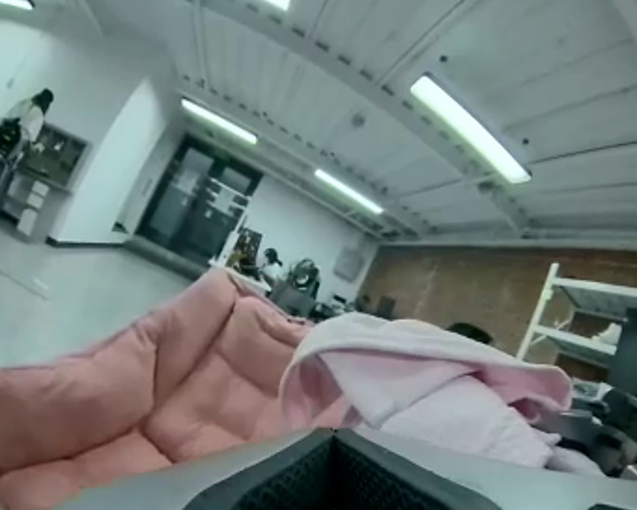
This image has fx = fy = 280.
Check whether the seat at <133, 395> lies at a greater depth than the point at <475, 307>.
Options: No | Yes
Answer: No
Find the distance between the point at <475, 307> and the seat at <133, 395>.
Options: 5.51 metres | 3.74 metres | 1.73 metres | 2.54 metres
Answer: 3.74 metres
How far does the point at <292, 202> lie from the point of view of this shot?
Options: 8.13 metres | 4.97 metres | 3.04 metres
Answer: 4.97 metres
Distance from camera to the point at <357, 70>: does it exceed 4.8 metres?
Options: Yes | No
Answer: No
